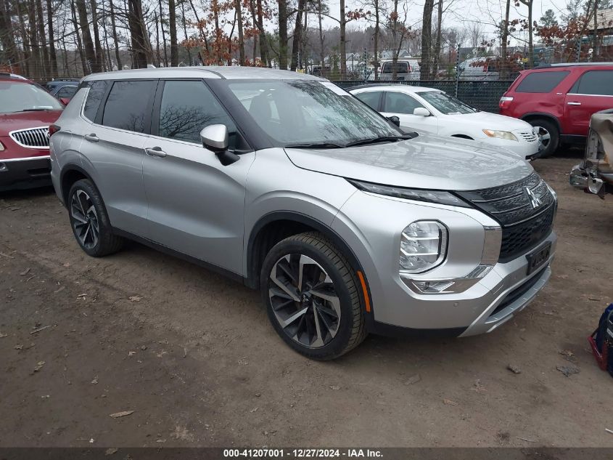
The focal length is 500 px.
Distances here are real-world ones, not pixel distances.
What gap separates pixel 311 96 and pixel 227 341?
2.03 meters

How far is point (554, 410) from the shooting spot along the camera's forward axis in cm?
278

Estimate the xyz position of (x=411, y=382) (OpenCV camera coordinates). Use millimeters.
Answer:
(642, 930, 3064)

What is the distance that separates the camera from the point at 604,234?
5637 millimetres

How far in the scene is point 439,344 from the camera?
3.48 metres

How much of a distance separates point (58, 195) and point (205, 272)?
2.04m

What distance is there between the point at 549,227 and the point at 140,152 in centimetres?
317

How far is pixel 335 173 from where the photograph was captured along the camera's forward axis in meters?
2.98

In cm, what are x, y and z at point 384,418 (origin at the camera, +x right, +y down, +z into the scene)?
(43, 103, 275)

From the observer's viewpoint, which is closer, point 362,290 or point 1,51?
point 362,290

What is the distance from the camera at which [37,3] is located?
22.7m

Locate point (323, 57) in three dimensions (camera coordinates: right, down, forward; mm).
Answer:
(853, -8461, 24594)

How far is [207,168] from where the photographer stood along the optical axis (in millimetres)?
3578

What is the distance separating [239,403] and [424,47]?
15712 mm

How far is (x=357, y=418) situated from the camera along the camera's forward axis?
2752 millimetres

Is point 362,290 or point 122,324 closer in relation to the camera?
point 362,290

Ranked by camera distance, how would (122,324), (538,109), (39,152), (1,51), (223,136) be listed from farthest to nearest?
(1,51), (538,109), (39,152), (122,324), (223,136)

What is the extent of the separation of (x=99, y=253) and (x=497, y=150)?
3889 millimetres

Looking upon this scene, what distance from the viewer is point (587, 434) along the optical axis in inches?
102

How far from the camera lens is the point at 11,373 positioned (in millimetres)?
3258

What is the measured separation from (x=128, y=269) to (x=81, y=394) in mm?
2023

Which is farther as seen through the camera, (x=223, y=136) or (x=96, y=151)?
(x=96, y=151)

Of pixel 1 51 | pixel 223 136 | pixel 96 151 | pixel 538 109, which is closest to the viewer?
pixel 223 136
